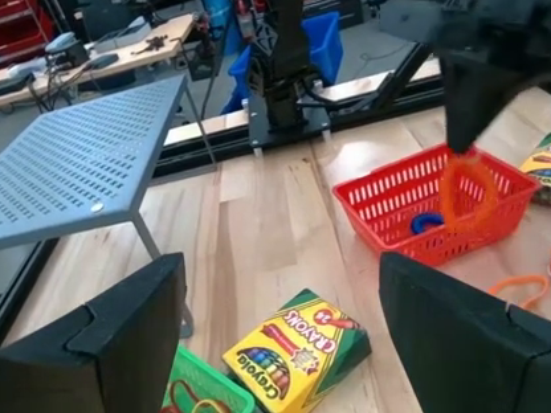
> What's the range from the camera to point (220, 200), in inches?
23.3 in
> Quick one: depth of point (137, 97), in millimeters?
548 mm
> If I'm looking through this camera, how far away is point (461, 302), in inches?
3.1 in
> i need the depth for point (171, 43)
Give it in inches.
69.0 in
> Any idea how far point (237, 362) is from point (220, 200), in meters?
0.285 m
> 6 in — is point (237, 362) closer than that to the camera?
no
